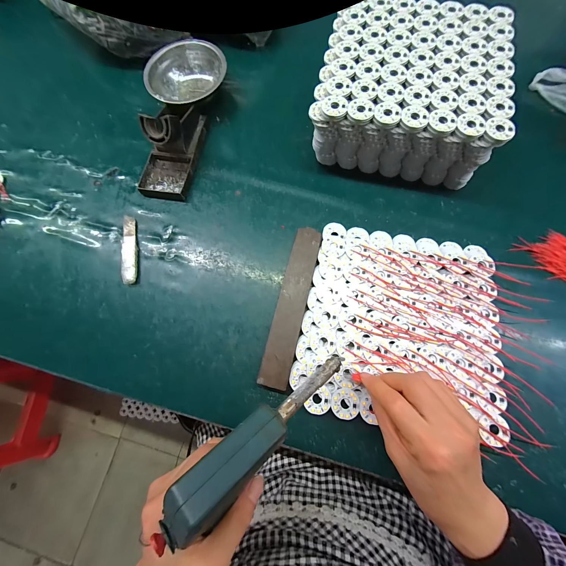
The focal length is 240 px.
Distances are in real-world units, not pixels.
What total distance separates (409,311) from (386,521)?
24.5 cm

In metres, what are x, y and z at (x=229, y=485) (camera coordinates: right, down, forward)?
(-0.032, 0.122, 0.148)

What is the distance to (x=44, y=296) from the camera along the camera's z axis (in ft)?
1.078

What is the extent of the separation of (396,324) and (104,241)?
1.332 ft

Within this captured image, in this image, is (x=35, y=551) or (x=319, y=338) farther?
(x=35, y=551)

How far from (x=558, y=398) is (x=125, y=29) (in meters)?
0.783

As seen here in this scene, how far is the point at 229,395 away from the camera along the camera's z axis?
0.288 meters

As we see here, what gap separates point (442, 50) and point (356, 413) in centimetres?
44.7

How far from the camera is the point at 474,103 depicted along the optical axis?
280 mm

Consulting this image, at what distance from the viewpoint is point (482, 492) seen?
19.8cm

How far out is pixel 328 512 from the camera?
0.961 feet

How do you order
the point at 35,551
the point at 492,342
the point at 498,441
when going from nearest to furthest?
the point at 498,441
the point at 492,342
the point at 35,551

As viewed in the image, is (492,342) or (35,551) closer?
(492,342)

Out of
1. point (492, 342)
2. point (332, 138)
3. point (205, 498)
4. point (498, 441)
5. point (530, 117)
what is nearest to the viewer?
point (205, 498)

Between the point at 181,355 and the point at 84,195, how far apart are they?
0.294 metres

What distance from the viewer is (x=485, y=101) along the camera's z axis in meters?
0.279

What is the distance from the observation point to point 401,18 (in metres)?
0.317

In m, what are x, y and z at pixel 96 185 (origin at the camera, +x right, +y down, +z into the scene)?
(-0.287, -0.150, 0.377)

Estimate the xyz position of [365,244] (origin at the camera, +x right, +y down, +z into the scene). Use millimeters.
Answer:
(108, -50, 318)

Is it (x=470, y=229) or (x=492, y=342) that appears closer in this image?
(x=492, y=342)

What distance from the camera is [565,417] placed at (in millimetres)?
267

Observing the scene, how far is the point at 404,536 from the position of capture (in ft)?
0.911

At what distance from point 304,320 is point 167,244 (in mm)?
219
